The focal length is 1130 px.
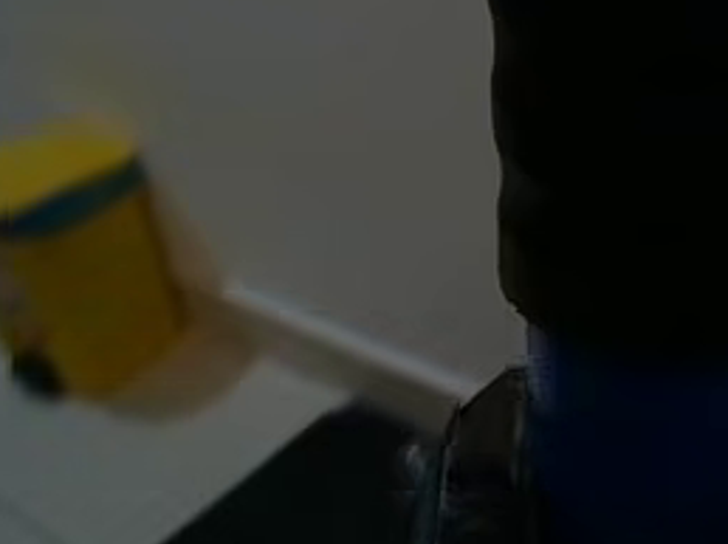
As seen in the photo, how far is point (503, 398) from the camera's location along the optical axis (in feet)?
0.288

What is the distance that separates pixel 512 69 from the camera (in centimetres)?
6.6

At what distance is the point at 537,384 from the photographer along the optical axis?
0.243ft

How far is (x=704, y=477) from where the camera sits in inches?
2.75

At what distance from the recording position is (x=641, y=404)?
0.224 feet

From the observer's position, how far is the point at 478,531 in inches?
2.92

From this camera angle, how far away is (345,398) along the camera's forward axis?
1177 millimetres

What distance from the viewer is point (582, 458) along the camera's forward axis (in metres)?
0.072
